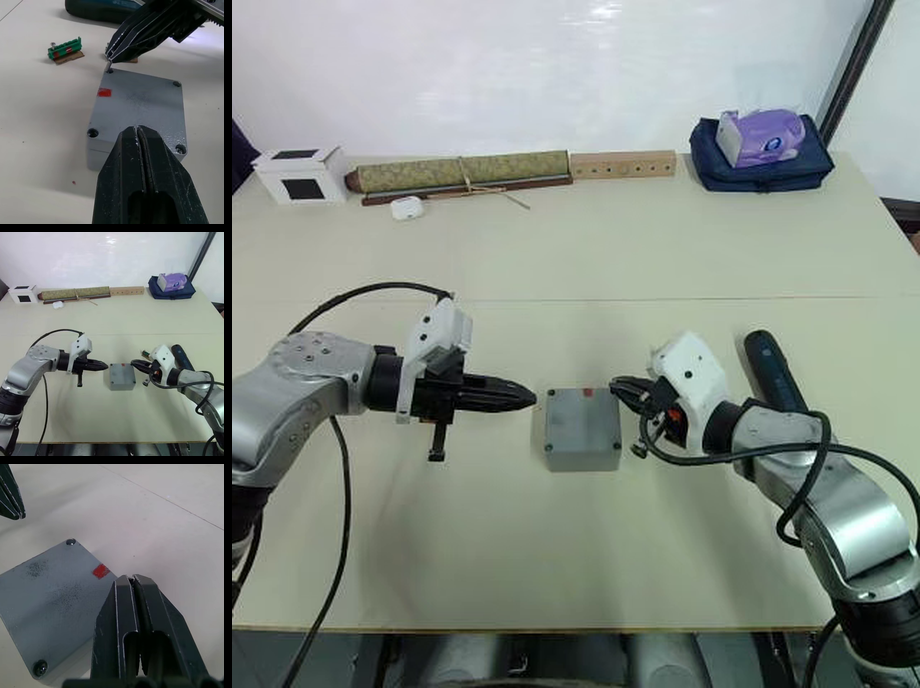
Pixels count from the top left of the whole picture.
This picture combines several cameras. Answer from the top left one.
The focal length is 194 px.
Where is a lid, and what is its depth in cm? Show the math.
Position in the image: (140, 104)
Opposite edges: (93, 108), (183, 118)
Apparent span = √((183 − 93)² + (118 − 108)²) = 91 px
True span ≈ 6.8 cm
Depth = focal length × true span / apparent span = 194 × 6.8 / 91 = 14.5 cm
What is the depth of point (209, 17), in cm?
15.6
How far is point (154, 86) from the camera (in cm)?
16.2
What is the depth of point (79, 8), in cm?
28.8
